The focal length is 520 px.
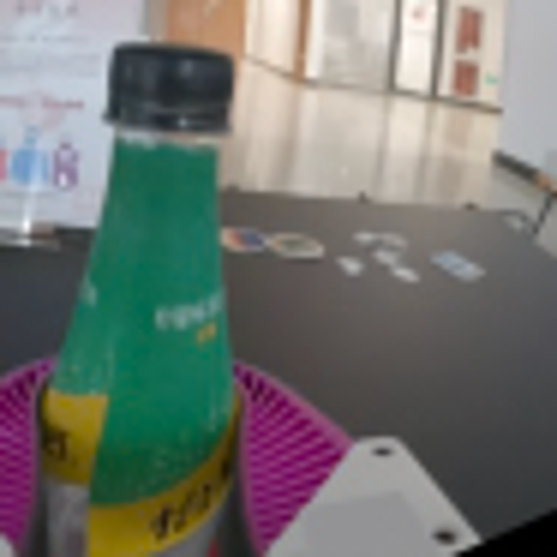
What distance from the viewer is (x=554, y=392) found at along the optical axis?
379 mm

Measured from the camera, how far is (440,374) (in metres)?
0.396

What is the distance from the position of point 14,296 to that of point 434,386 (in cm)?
33.6

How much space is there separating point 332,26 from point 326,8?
0.250m

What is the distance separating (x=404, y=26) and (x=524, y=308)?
22.380 feet

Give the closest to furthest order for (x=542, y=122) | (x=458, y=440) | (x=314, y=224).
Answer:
(x=458, y=440)
(x=314, y=224)
(x=542, y=122)

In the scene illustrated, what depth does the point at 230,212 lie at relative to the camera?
66.3 centimetres

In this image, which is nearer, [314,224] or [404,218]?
[314,224]

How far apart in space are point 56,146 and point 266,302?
0.820ft

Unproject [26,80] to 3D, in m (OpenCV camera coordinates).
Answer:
(-0.243, -0.191, 0.444)

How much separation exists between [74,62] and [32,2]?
0.270 ft

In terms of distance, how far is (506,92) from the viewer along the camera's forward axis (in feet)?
10.817

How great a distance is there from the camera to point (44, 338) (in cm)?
34.6

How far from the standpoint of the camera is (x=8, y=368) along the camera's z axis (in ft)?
1.004

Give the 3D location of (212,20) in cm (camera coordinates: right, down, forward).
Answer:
(-75.7, -334.2, 624.1)

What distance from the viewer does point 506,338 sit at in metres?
0.457

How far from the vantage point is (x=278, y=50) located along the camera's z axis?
6499 millimetres

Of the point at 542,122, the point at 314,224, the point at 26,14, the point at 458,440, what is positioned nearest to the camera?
the point at 458,440

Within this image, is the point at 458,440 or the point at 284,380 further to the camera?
the point at 284,380

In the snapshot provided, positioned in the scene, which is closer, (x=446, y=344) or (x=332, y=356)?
(x=332, y=356)

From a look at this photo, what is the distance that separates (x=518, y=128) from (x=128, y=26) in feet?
11.042

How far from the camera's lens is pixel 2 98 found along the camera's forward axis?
1.446 feet

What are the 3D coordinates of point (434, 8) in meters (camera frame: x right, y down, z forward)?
(2.319, -3.421, 6.233)
